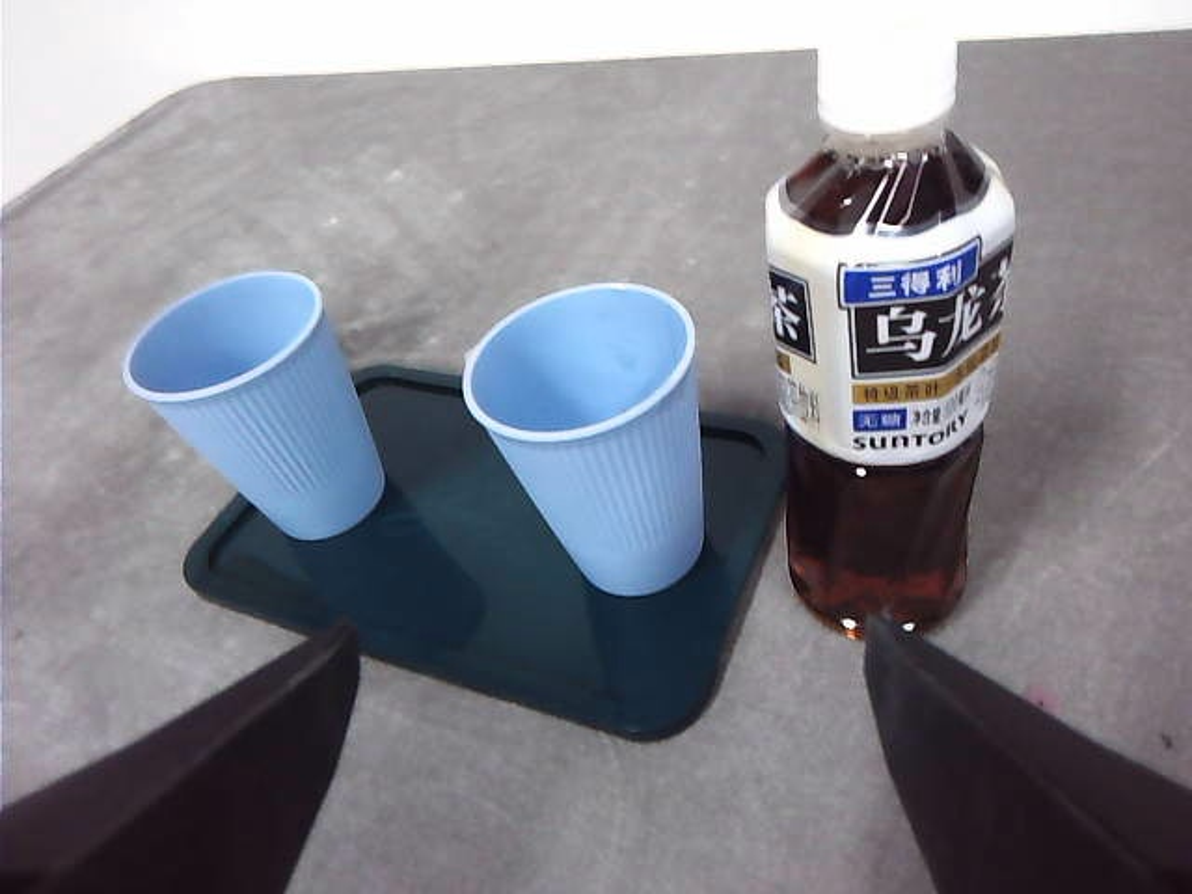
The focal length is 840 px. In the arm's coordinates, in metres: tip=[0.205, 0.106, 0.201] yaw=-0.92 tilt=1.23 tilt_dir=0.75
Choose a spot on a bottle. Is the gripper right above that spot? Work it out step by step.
Bottle: at (891, 228)
Where the gripper would land: below the picture
Offset right in the picture ~ 0.064 m
Offset up in the picture ~ 0.109 m
Picture right, in the arm's axes = (cos(yaw), sin(yaw)) = (cos(-0.92), sin(-0.92)) = (0.606, -0.796)
Picture up, in the arm's axes = (-sin(yaw), cos(yaw)) = (0.796, 0.606)
Move = offset right * picture right + offset up * picture up = 0.064 * (0.606, -0.796) + 0.109 * (0.796, 0.606) = (0.126, 0.015) m
Goal = tip + move = (0.205, 0.106) + (0.126, 0.015) = (0.331, 0.121) m
Length of the move = sqrt(0.126**2 + 0.015**2) = 0.127 m
Lined up (within 0.02 m)? 0.127 >= 0.02, so no
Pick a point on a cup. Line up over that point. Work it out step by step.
Cup: at (582, 390)
Where the gripper would land: below the picture
Offset right in the picture ~ -0.040 m
Offset up in the picture ~ 0.194 m
Picture right, in the arm's axes = (cos(yaw), sin(yaw)) = (cos(-0.92), sin(-0.92)) = (0.606, -0.796)
Picture up, in the arm's axes = (-sin(yaw), cos(yaw)) = (0.796, 0.606)
Move = offset right * picture right + offset up * picture up = -0.040 * (0.606, -0.796) + 0.194 * (0.796, 0.606) = (0.130, 0.149) m
Goal = tip + move = (0.205, 0.106) + (0.130, 0.149) = (0.335, 0.255) m
Length of the move = sqrt(0.130**2 + 0.149**2) = 0.198 m
Lined up to begin with (within 0.02 m)? 0.198 >= 0.02, so no
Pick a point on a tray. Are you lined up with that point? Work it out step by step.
Tray: at (457, 585)
Where the gripper would land: below the picture
Offset right in the picture ~ -0.114 m
Offset up in the picture ~ 0.161 m
Picture right, in the arm's axes = (cos(yaw), sin(yaw)) = (cos(-0.92), sin(-0.92)) = (0.606, -0.796)
Picture up, in the arm's axes = (-sin(yaw), cos(yaw)) = (0.796, 0.606)
Move = offset right * picture right + offset up * picture up = -0.114 * (0.606, -0.796) + 0.161 * (0.796, 0.606) = (0.059, 0.188) m
Goal = tip + move = (0.205, 0.106) + (0.059, 0.188) = (0.264, 0.294) m
Length of the move = sqrt(0.059**2 + 0.188**2) = 0.197 m
Lined up (within 0.02 m)? 0.197 >= 0.02, so no
